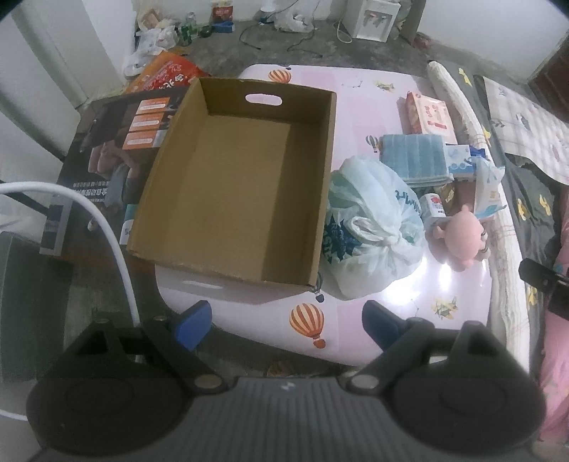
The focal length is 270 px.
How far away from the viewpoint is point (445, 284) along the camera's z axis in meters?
0.462

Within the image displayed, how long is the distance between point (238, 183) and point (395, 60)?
1.534 m

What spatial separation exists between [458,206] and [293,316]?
0.411 m

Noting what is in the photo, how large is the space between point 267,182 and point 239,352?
0.582 meters

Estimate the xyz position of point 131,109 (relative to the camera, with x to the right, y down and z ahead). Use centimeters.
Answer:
(-44.9, -37.6, 59.6)

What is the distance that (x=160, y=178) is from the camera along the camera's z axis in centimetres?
38.5

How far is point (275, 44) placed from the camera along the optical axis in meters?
1.253

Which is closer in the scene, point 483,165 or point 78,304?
point 483,165

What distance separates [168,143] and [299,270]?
0.310m

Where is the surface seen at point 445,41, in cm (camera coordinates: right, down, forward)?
(125.9, -158.4, 136.5)

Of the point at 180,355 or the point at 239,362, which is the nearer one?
the point at 180,355

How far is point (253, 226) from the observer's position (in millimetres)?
471

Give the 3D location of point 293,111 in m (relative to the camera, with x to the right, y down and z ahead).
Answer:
(0.013, -0.268, 0.506)

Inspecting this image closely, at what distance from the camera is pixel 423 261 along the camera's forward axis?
1.549 feet

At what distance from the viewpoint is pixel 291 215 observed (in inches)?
18.87

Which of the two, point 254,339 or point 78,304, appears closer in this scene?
point 254,339

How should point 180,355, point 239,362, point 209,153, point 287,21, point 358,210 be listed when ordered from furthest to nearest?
1. point 287,21
2. point 239,362
3. point 209,153
4. point 358,210
5. point 180,355

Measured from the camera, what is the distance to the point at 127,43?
1016 mm

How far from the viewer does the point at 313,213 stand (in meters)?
0.416

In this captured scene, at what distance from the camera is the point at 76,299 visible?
819mm

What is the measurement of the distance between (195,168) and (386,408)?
521 millimetres

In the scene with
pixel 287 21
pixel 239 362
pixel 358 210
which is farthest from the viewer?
pixel 287 21

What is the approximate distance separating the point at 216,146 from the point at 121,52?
128.7 centimetres
